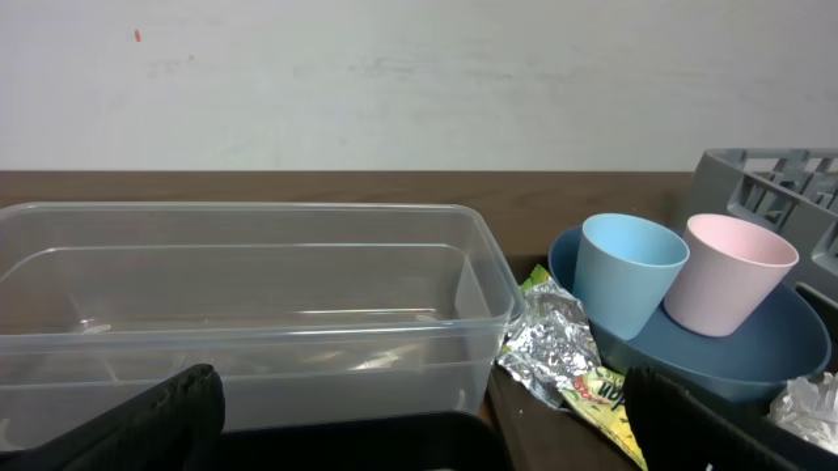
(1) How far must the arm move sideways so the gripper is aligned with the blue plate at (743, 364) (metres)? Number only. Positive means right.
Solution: 0.249
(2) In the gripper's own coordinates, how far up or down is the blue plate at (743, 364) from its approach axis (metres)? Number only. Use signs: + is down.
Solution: 0.160
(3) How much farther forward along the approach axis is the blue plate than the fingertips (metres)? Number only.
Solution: 0.179
